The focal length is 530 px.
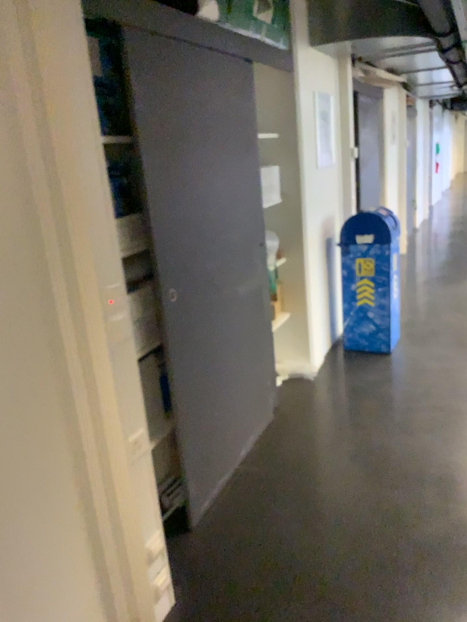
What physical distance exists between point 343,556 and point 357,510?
0.29 metres

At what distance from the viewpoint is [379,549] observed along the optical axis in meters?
2.08

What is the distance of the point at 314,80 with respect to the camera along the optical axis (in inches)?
145

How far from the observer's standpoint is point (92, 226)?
4.81 ft

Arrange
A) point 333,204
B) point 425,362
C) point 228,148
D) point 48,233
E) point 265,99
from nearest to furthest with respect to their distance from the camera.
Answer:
1. point 48,233
2. point 228,148
3. point 265,99
4. point 425,362
5. point 333,204

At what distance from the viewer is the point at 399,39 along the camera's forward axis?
3617mm

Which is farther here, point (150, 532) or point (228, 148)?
point (228, 148)

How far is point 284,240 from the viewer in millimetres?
3426

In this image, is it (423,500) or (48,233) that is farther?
(423,500)

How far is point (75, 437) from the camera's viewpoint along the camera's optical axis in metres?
1.56

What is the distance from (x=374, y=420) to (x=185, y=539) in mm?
1346

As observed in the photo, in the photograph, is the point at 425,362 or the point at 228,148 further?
the point at 425,362

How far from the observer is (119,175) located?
77.9 inches

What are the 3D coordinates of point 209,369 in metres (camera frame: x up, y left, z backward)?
(-0.30, 0.11, -2.43)

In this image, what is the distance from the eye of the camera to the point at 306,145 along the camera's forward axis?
11.4 feet

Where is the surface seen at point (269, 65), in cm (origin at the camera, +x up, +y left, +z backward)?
(136, -21, -298)

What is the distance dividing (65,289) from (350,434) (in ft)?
6.49

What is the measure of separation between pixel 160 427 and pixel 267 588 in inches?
31.7

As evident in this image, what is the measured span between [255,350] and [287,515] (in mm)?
941

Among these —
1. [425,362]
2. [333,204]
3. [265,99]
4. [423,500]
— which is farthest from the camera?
[333,204]

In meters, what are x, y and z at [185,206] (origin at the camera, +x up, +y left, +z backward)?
(0.41, 0.20, -2.19)

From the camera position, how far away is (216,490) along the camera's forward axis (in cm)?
251

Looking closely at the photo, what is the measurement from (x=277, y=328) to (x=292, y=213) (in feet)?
2.47
